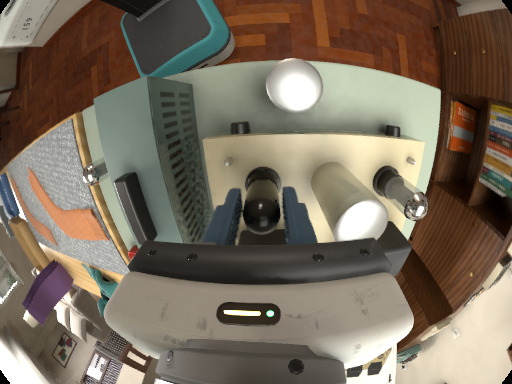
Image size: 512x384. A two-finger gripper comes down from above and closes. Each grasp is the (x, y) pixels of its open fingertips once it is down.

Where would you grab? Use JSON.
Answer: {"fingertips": [[268, 60], [311, 117]]}

